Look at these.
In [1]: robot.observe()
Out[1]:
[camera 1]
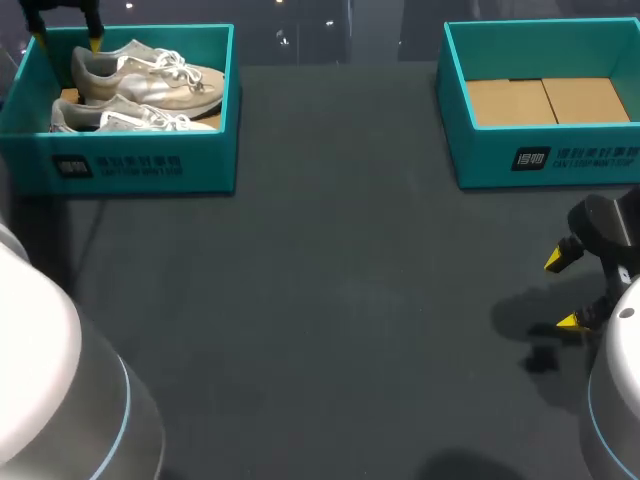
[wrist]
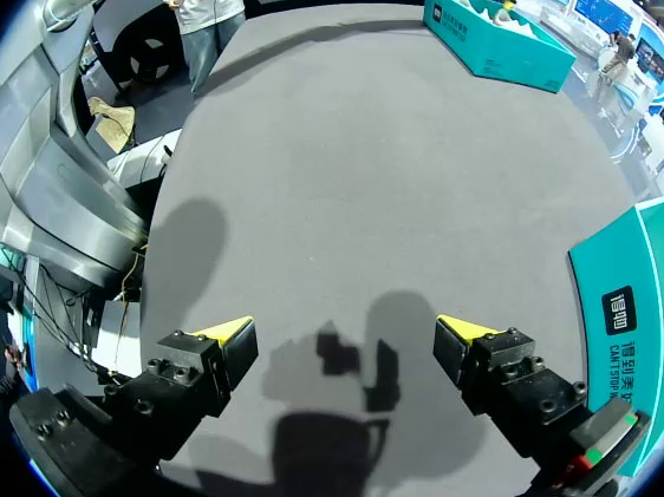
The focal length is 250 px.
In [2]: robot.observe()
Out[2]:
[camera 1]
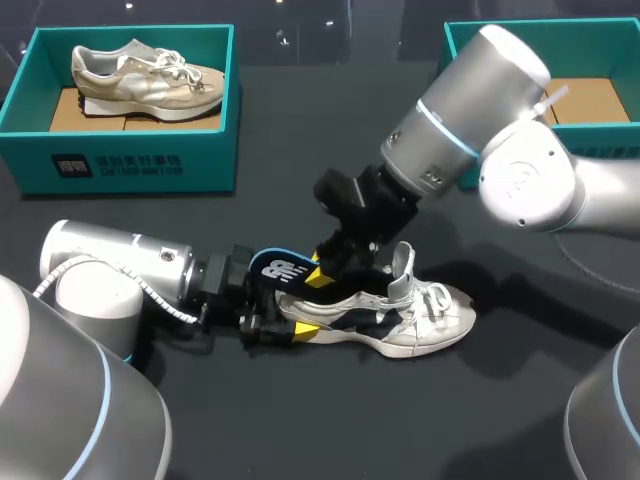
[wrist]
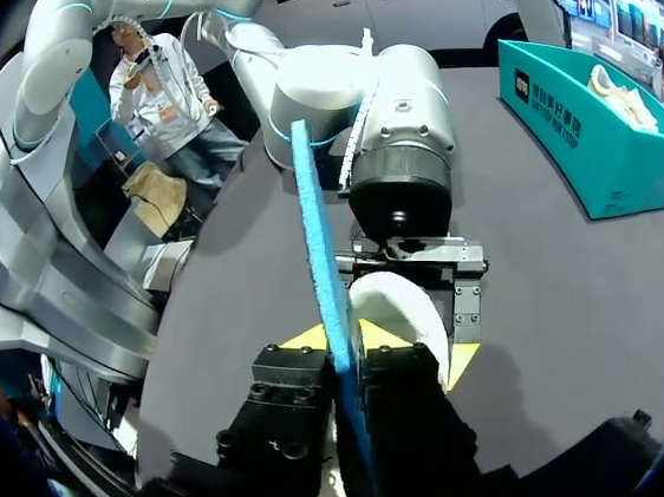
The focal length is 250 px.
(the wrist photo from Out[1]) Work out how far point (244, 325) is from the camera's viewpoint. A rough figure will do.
approx. 103 mm

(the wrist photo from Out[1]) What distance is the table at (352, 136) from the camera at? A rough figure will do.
approx. 333 mm

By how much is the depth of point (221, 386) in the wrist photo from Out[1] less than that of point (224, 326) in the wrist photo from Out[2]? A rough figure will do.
208 mm

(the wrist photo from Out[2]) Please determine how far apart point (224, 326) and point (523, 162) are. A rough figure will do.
approx. 470 mm

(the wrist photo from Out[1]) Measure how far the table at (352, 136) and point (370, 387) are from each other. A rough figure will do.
approx. 321 mm

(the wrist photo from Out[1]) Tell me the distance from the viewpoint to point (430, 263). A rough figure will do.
approx. 260 mm

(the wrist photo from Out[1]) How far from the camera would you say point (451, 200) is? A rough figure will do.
approx. 283 mm

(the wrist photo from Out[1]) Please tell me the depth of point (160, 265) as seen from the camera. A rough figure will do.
approx. 292 mm

